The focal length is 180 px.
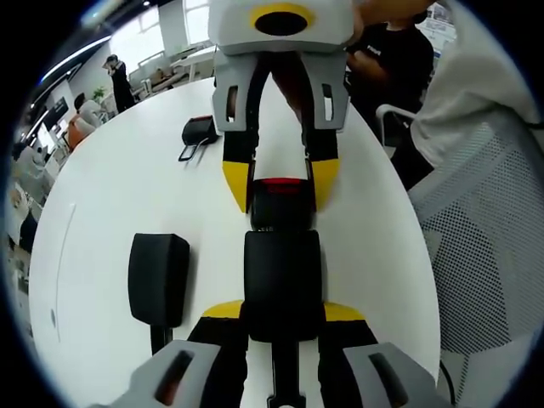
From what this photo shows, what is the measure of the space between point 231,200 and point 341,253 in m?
0.109

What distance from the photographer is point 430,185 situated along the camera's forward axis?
14.9cm

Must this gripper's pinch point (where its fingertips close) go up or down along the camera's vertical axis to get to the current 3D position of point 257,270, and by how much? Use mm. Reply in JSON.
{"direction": "up", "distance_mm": 27}

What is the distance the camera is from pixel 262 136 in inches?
8.43

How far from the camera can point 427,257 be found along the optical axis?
0.133 metres

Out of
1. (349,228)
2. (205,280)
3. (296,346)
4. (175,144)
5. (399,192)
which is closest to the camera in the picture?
(296,346)

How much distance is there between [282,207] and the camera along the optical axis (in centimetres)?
13.4

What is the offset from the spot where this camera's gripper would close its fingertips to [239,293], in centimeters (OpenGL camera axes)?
(-3.4, 0.2, -0.8)

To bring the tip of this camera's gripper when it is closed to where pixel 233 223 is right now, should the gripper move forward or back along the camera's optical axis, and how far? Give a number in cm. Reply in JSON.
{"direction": "forward", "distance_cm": 3.7}

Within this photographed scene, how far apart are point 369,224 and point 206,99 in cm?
38.1

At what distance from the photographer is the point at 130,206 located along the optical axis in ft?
0.535

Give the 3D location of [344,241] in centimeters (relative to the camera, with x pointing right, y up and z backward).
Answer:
(5.4, -2.1, -14.4)

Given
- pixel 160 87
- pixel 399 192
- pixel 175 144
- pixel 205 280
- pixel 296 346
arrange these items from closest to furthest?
pixel 296 346, pixel 205 280, pixel 399 192, pixel 175 144, pixel 160 87

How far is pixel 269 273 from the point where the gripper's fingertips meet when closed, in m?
0.031

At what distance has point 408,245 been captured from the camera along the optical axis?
141 mm

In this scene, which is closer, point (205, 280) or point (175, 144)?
point (205, 280)

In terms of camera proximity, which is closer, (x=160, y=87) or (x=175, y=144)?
(x=175, y=144)

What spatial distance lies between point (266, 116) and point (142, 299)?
0.887 feet

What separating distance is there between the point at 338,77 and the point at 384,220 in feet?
0.434

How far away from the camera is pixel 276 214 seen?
134 mm

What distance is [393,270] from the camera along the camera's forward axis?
5.10 inches

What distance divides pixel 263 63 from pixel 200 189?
13.4cm

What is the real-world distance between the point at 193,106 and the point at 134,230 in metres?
0.273

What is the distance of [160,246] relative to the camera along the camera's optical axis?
112 millimetres

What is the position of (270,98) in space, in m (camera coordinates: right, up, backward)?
(-0.017, 0.219, -0.279)

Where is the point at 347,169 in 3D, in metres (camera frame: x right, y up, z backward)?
(0.075, 0.053, -0.186)

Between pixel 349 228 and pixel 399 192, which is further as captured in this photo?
pixel 399 192
